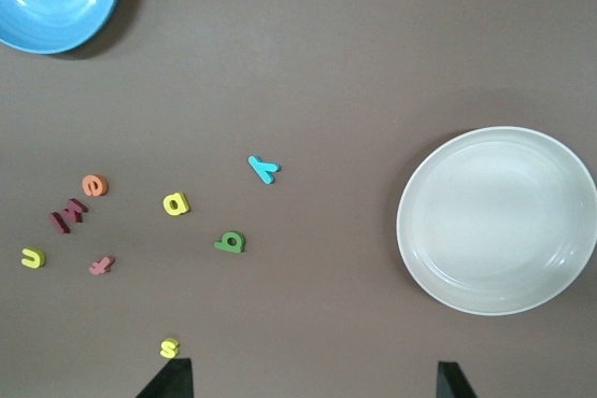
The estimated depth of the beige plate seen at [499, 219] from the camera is 0.434m.
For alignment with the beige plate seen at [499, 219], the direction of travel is right.
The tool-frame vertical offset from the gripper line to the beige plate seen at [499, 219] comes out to 0.027m up.
